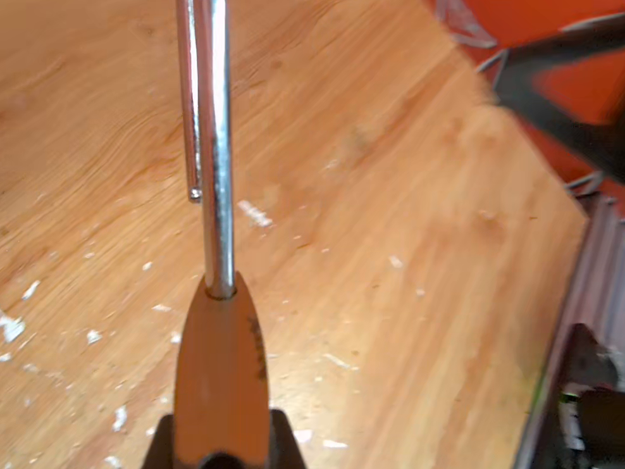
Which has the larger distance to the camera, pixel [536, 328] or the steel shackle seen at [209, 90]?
Pixel [536, 328].

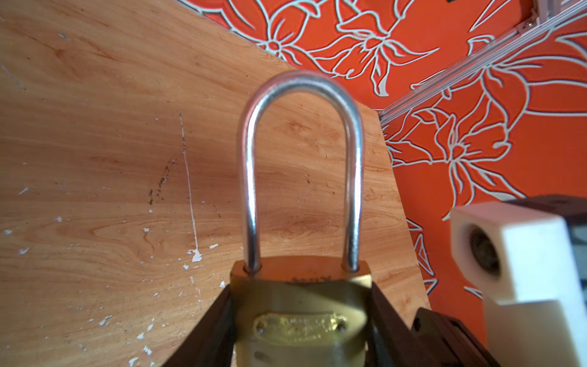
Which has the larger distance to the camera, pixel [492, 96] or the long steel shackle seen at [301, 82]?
Pixel [492, 96].

